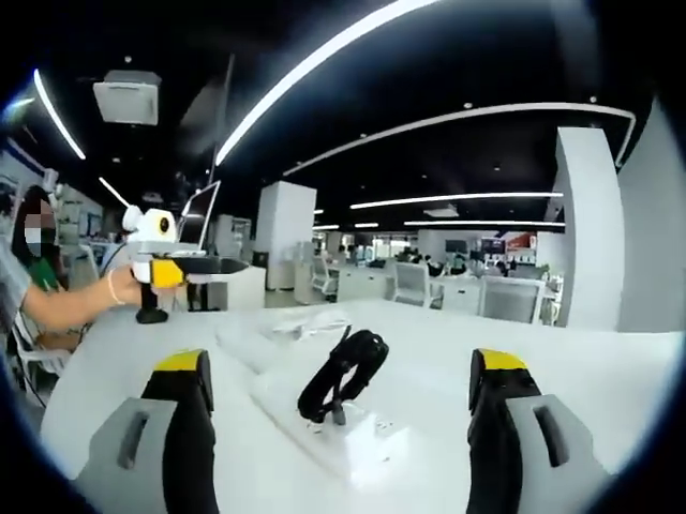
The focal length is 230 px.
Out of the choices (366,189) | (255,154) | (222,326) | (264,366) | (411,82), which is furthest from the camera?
(366,189)

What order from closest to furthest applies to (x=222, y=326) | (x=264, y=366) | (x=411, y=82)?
(x=264, y=366)
(x=222, y=326)
(x=411, y=82)

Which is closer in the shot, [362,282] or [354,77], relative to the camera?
[354,77]

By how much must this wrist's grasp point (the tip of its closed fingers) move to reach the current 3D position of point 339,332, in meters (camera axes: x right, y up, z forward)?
(-0.018, -0.151, 0.456)

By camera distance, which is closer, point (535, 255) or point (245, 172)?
point (535, 255)

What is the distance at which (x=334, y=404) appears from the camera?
0.141 metres

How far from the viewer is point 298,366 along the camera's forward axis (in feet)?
1.236

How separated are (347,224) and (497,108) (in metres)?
3.896

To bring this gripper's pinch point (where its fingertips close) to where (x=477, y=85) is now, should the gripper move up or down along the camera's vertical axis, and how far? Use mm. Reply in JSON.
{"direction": "up", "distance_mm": 1783}

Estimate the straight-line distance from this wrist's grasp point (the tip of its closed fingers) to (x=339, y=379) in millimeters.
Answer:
37

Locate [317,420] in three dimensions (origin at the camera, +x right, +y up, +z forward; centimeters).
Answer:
(-1.9, -13.3, 14.7)

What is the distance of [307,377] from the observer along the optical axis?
34.3 cm

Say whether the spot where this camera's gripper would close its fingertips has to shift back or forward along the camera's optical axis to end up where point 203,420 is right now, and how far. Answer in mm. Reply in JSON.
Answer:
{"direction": "back", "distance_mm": 73}

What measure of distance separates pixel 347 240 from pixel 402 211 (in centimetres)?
134.3

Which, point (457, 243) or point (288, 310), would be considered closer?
point (288, 310)

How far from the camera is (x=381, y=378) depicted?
1.170 feet

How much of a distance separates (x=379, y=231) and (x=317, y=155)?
2060 mm

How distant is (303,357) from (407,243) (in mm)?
4395

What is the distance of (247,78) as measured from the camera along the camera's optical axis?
1753mm

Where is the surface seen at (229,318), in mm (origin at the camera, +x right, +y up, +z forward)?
(-331, -187, 595)

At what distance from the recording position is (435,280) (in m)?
2.256

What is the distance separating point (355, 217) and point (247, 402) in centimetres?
489.4

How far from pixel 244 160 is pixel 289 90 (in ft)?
8.421

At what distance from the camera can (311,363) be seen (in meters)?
0.398

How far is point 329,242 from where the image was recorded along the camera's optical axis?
5076 millimetres

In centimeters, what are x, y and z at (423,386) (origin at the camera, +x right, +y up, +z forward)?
(14.3, -22.6, 32.6)

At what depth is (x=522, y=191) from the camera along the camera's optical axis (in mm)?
3165
